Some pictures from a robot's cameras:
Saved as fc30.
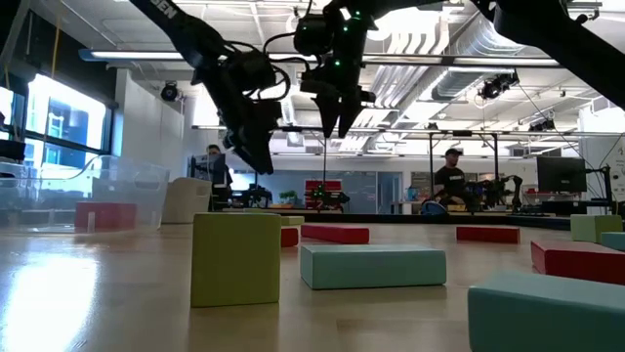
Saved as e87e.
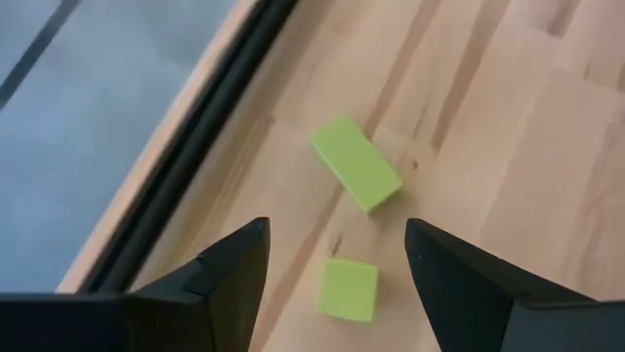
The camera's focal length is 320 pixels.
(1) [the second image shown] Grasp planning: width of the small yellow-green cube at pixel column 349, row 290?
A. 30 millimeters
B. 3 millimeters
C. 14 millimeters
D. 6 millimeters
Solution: A.
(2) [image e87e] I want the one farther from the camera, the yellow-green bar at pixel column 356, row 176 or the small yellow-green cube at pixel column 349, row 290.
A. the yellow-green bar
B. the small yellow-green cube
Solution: A.
